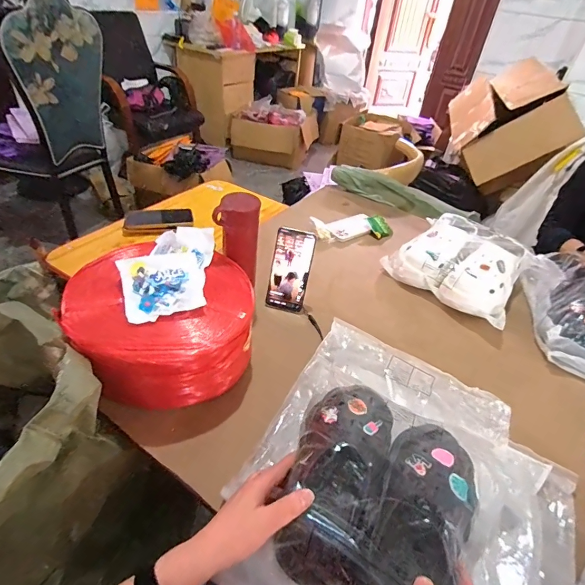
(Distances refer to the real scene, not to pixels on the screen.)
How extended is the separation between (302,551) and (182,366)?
265mm

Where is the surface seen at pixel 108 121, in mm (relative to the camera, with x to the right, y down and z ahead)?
(-1160, -1077, 2324)

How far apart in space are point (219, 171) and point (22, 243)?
1.124 m

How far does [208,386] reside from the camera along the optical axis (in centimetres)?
55.9

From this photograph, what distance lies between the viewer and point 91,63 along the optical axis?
1590 mm

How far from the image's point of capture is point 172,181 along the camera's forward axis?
2107mm

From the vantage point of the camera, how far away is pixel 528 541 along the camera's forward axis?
461 mm

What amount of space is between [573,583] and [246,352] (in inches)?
19.92

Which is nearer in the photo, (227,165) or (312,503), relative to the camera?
(312,503)

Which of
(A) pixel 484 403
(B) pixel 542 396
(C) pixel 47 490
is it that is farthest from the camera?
(B) pixel 542 396

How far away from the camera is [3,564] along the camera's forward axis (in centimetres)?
47.4

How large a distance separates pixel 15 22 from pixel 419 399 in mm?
1610

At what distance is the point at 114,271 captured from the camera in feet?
1.892

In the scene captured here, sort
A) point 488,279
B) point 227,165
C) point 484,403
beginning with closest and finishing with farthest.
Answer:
1. point 484,403
2. point 488,279
3. point 227,165

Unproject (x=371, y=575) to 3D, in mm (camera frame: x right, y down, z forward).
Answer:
(75, 266, 348)

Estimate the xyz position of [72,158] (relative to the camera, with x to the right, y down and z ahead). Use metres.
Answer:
(-1.047, -0.637, 1.759)

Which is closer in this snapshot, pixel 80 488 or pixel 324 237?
pixel 80 488

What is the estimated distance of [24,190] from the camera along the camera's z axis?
6.136 feet

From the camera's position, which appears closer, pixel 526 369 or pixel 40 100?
pixel 526 369

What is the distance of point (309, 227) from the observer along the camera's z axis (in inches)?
38.57

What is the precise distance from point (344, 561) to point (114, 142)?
8.753 feet

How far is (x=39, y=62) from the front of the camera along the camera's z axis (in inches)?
53.02

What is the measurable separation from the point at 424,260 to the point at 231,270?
446mm
